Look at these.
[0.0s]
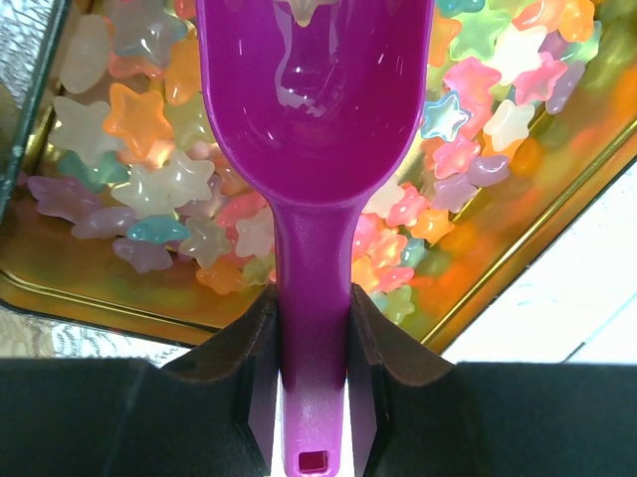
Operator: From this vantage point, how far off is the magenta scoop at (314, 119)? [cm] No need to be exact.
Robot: Around 10 cm.
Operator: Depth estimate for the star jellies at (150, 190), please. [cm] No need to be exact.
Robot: Roughly 15 cm from the viewpoint.
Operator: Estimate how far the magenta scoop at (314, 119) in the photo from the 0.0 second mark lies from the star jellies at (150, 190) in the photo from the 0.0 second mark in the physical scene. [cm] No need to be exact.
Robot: Just about 8 cm.
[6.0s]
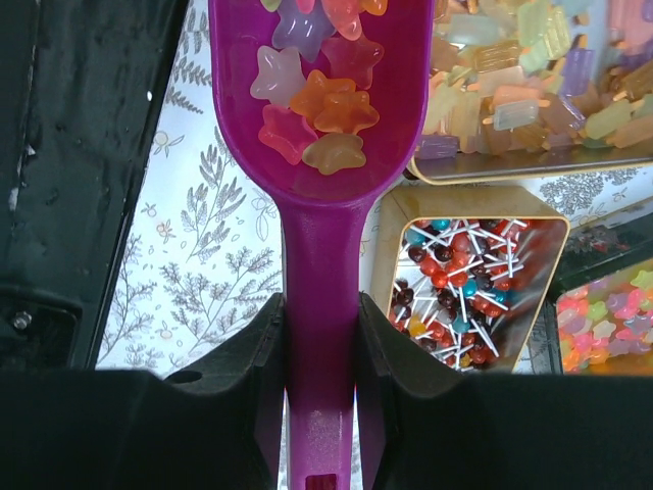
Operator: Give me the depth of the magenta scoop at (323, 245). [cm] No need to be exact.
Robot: 10 cm, roughly.
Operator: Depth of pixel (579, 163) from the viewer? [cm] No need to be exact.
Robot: Estimated at 24 cm.
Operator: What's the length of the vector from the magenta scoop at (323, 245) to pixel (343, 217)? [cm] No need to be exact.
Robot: Around 1 cm, point to point.
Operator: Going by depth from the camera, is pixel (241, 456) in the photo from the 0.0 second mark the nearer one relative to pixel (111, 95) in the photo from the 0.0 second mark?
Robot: Yes.
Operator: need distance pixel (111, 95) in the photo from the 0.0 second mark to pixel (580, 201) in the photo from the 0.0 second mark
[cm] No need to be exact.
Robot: I get 21 cm.
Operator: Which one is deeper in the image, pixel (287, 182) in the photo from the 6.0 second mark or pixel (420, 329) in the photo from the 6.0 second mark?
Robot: Pixel (420, 329) in the photo from the 6.0 second mark sits farther back.
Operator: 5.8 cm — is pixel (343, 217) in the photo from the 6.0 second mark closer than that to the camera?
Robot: No.
